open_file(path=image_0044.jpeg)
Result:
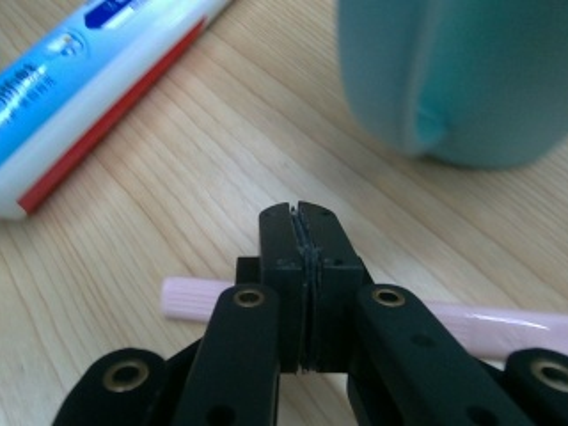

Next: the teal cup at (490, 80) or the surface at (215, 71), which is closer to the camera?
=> teal cup at (490, 80)
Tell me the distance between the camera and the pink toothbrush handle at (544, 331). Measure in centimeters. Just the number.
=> 8.7
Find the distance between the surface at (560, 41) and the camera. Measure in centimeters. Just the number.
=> 8.0
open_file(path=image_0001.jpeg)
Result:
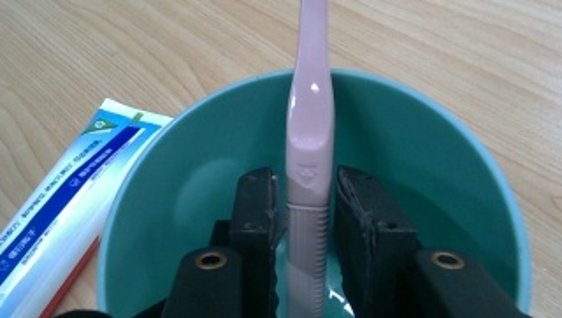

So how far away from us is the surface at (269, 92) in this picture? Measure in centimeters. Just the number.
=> 9.0
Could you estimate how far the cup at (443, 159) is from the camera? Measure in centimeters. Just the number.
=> 9.9
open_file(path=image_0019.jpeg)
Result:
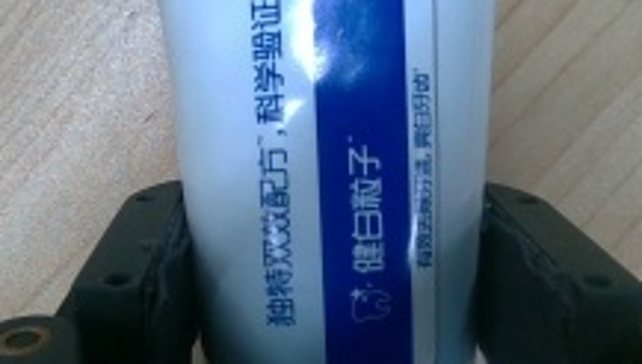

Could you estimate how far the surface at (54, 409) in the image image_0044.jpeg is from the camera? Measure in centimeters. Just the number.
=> 10.7
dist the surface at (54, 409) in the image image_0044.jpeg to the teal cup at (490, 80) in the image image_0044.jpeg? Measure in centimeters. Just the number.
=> 14.5
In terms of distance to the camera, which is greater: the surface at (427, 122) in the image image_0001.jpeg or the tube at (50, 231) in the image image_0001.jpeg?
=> tube at (50, 231) in the image image_0001.jpeg
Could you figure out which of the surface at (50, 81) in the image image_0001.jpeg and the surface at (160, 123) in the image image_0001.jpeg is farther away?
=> surface at (50, 81) in the image image_0001.jpeg
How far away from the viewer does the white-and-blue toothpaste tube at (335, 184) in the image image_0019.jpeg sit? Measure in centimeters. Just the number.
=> 7.2
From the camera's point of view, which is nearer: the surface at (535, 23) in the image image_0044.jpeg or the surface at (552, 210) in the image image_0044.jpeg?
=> surface at (535, 23) in the image image_0044.jpeg
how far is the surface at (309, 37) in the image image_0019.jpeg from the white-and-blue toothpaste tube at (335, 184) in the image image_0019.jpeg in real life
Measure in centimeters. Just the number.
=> 1.6
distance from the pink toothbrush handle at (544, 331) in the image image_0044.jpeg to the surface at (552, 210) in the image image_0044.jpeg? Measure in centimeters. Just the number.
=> 5.2
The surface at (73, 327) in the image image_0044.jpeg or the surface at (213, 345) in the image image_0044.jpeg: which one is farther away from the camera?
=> surface at (73, 327) in the image image_0044.jpeg
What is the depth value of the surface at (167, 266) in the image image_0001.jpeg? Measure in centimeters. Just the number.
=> 9.0
